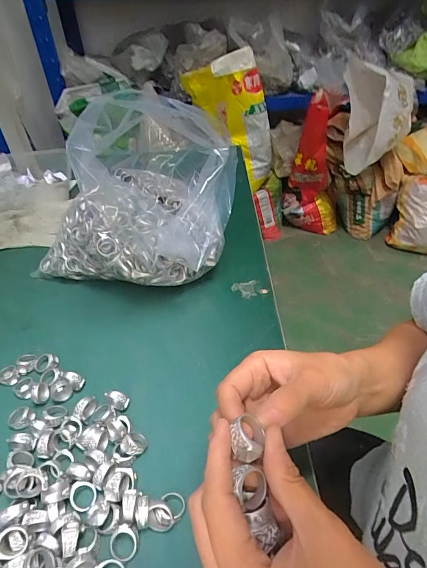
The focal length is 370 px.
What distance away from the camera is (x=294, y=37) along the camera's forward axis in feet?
5.572

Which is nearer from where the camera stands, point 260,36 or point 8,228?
point 8,228

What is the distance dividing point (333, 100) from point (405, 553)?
1.788m

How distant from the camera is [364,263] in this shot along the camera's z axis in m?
1.750

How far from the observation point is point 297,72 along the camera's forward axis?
1783mm

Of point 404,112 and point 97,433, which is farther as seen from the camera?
point 404,112

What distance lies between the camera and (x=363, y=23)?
1632mm

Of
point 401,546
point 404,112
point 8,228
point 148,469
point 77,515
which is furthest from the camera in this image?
point 404,112

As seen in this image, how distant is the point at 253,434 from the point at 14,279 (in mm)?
455

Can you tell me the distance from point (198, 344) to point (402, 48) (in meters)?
1.958

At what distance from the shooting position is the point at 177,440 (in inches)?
13.54

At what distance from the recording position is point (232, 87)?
150.2 cm

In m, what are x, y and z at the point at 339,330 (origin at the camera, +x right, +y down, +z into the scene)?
(0.517, 0.191, 1.513)

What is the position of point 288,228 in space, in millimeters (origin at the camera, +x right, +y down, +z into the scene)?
(384, -289, 1896)

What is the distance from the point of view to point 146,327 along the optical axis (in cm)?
43.8

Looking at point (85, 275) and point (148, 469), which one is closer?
point (148, 469)

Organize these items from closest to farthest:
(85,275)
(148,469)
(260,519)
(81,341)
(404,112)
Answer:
(260,519)
(148,469)
(81,341)
(85,275)
(404,112)

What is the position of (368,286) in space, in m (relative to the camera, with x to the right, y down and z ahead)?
(0.690, 0.013, 1.636)

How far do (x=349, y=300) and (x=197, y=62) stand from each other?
4.262ft

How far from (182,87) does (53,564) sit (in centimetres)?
173.1

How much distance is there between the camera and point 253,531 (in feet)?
0.561

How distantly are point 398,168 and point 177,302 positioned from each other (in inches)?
63.39

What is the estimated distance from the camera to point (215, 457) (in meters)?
0.180
